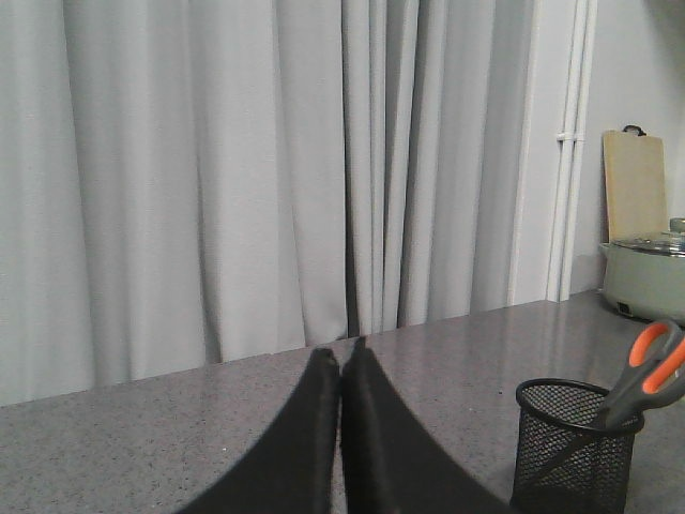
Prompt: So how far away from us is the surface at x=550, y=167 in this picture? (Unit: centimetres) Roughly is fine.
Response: It's roughly 103 centimetres from the lens.

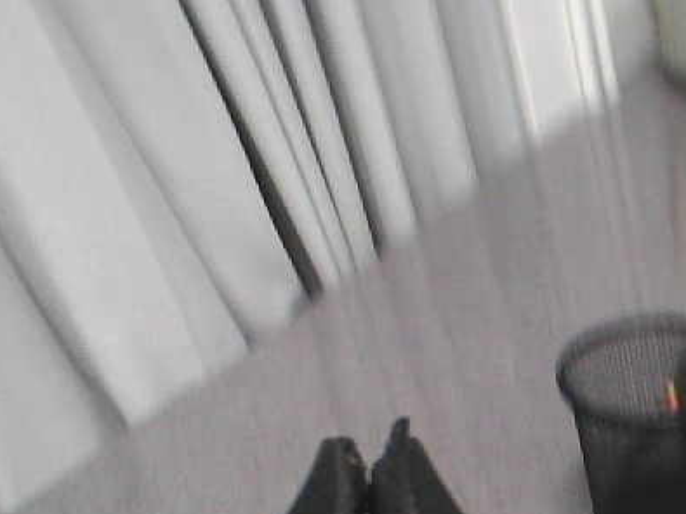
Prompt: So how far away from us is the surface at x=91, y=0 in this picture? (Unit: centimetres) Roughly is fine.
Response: It's roughly 68 centimetres from the lens.

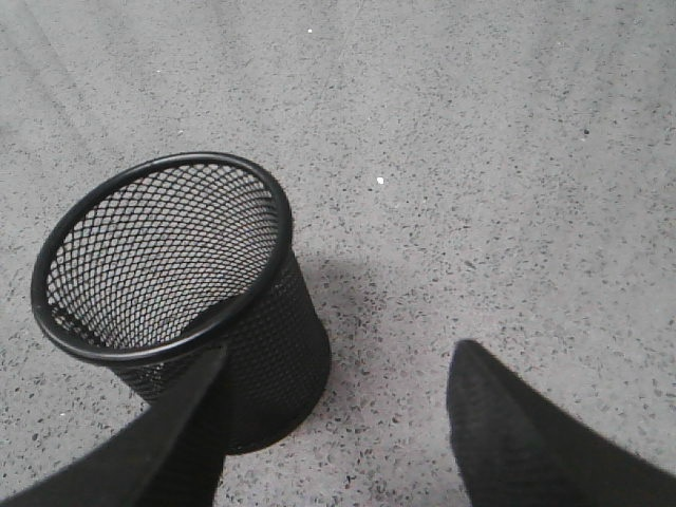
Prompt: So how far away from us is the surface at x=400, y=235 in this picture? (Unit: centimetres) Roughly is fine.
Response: It's roughly 29 centimetres from the lens.

